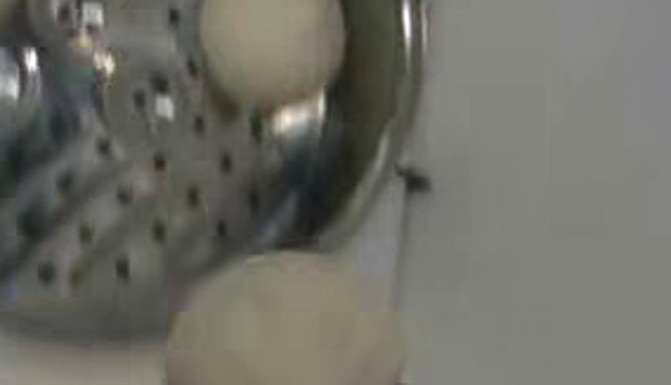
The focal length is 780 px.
I want to know how far the spot at <627, 147> is from the camera. Answer in a sentence.
The spot at <627, 147> appears at a camera distance of 764mm.
Which of these is closer to the viewer: the spot at <161, 100> or the spot at <426, 362>? Answer in a sentence.
Between the spot at <161, 100> and the spot at <426, 362>, the lens is nearest to the spot at <161, 100>.
Who's farther from the camera here, the spot at <518, 253> or the spot at <405, 102>? Answer in a sentence.
Between the spot at <405, 102> and the spot at <518, 253>, the one that lies farther from the camera is the spot at <518, 253>.
what's the gap in depth from the spot at <116, 76> to the spot at <464, 364>
Answer in a sentence.
The range offset of the spot at <464, 364> beyond the spot at <116, 76> is 276mm.
Not the pixel distance, the real one: how far is the spot at <627, 147> from the spot at <161, 100>? Answer in a sentence.
The distance of the spot at <627, 147> from the spot at <161, 100> is about 533mm.
Say how far the spot at <116, 76> is from the spot at <518, 253>. Answer in a sentence.
Measured point to point, the spot at <116, 76> and the spot at <518, 253> are 424mm apart.
Judging from the image, how far is the spot at <405, 102> from the spot at <426, 362>? Answer in a sentence.
The distance from the spot at <405, 102> to the spot at <426, 362> is 313mm.
